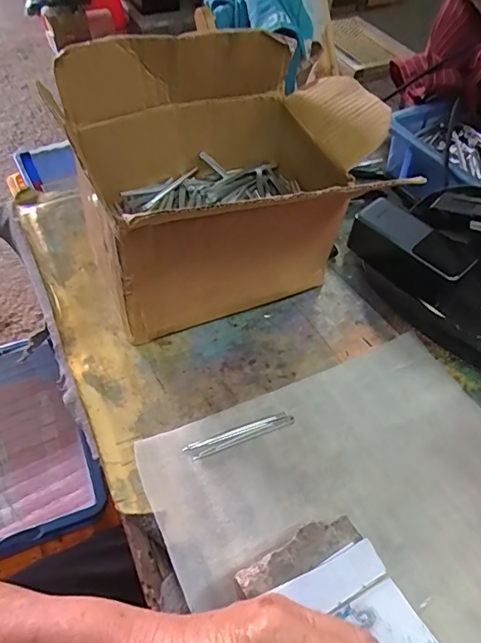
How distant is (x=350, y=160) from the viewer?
0.42 m

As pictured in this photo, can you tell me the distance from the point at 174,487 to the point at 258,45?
0.38 metres

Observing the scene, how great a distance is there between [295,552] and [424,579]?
0.343 feet

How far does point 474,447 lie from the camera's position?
1.378 ft

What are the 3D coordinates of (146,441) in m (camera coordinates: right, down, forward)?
(-0.078, 0.100, 0.399)

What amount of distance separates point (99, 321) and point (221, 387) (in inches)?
5.57

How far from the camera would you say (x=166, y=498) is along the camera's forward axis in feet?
1.22

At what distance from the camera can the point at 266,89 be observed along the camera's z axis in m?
0.47

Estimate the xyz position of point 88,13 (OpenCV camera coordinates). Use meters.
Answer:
(-0.423, -0.854, 1.336)

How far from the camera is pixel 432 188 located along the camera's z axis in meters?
0.56

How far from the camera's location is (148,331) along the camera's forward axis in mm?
455

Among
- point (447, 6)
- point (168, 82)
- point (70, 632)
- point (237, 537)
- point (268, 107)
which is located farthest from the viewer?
point (447, 6)

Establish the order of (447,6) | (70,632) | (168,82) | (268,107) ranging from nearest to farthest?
(70,632), (168,82), (268,107), (447,6)

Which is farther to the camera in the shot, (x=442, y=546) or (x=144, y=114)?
(x=144, y=114)

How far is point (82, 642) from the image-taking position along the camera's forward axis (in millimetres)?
219

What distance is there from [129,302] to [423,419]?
284mm

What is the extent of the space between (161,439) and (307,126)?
1.021ft

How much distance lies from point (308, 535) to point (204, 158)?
36.6 centimetres

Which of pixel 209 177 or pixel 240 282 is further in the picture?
pixel 209 177

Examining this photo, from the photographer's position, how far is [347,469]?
404 mm

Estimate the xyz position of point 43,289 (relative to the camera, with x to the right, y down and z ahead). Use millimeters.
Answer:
(-212, -34, 518)

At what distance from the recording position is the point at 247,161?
52.6cm

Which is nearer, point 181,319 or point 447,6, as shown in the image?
point 181,319
